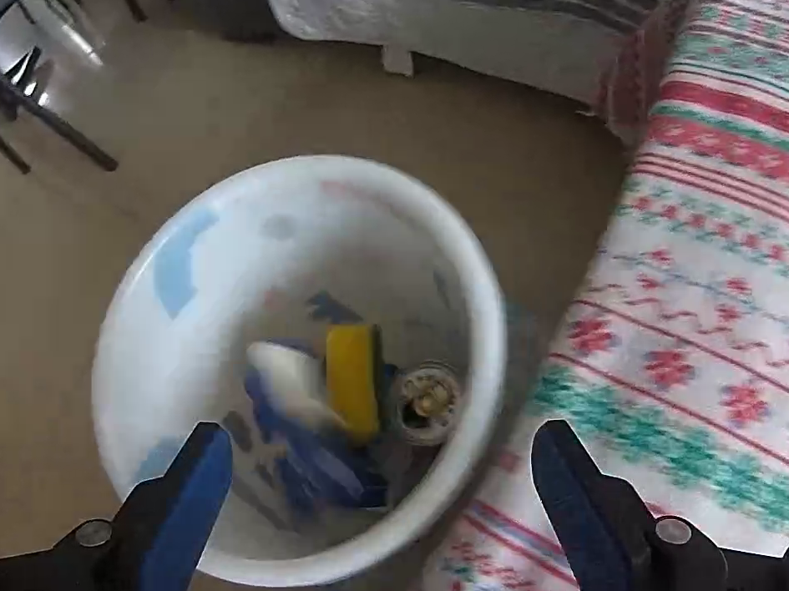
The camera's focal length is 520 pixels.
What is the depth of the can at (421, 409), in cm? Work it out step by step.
Real size ≈ 4.8 cm
Edges: (414, 445), (433, 361)
Size in the image = √((433 - 414)² + (445 - 361)²) = 86 px
Distance = focal length × real size / size in the image = 520 × 4.8 / 86 = 29.0 cm
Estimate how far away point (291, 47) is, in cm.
81.0
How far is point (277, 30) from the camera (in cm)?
74.1
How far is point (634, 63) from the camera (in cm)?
35.4
